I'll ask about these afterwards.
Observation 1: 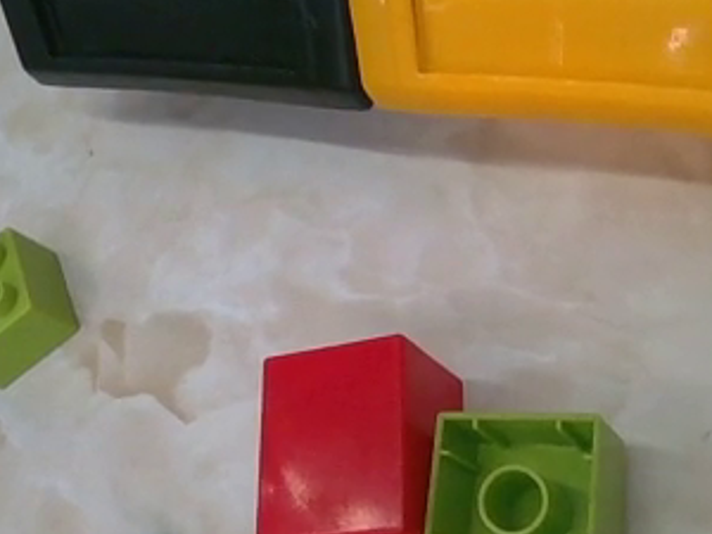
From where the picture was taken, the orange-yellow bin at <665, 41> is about 17 centimeters away.
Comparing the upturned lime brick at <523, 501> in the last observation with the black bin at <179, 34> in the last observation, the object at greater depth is the black bin.
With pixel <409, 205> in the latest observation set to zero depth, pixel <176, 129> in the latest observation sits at 5 centimeters.
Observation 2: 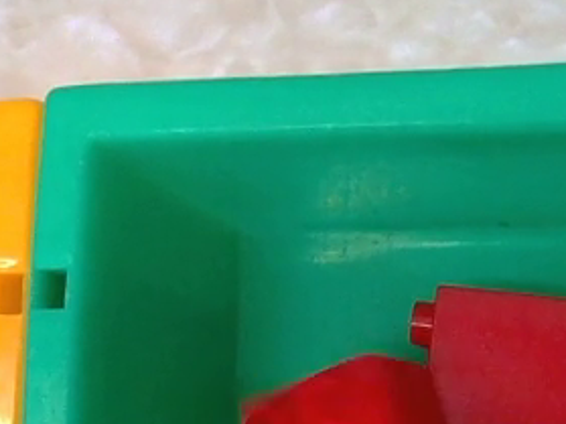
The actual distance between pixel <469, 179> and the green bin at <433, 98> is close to 3 centimeters.
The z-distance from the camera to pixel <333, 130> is 12 centimeters.
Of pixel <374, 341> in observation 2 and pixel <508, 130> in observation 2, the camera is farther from pixel <374, 341> in observation 2.
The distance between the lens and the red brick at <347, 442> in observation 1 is 18 centimeters.
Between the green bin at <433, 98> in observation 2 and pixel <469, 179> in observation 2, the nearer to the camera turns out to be the green bin at <433, 98> in observation 2.
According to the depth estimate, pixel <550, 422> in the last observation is 15 centimeters from the camera.
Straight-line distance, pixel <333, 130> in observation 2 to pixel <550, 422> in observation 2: 7 centimeters.
